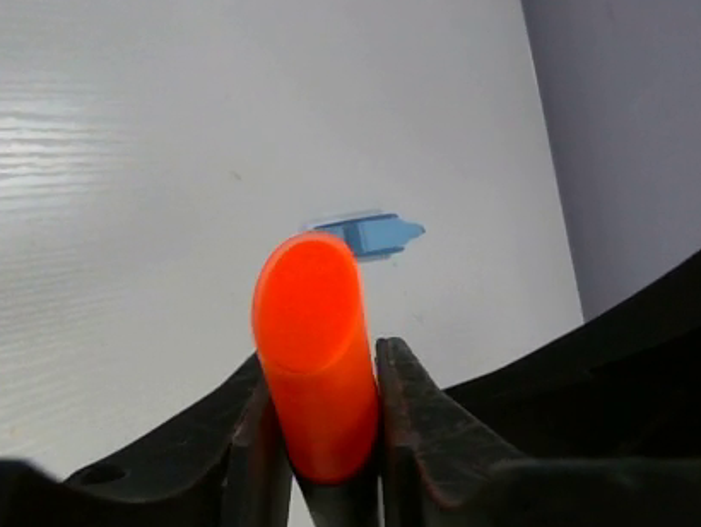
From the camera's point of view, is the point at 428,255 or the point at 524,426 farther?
the point at 428,255

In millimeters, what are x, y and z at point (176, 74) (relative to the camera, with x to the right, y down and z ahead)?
(-88, -96, 343)

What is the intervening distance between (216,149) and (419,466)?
0.991 feet

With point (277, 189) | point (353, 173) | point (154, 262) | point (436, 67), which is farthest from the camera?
point (436, 67)

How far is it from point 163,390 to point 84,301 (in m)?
0.055

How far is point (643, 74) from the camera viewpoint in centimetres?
68.9

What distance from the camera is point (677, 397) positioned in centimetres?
15.3

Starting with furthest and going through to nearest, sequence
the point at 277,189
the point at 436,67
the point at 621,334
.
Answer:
the point at 436,67 → the point at 277,189 → the point at 621,334

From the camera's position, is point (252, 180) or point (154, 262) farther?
point (252, 180)

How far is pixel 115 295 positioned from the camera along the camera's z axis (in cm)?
29.8

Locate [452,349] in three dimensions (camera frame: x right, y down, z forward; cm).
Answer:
(7.6, 6.5, 49.9)

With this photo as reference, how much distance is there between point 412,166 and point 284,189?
5.40 inches

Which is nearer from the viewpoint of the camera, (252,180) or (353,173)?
(252,180)

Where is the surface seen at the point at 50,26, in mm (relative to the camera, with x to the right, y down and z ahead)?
(-131, -104, 295)

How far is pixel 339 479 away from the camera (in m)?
0.113

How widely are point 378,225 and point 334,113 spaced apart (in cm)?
7.7

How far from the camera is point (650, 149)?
69.6 centimetres

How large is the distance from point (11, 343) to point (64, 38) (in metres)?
0.136

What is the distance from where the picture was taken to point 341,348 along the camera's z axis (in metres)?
0.093

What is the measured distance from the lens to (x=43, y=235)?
10.95 inches

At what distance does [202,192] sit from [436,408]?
26.7 cm

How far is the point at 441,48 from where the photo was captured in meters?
0.555

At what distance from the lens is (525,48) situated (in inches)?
26.96
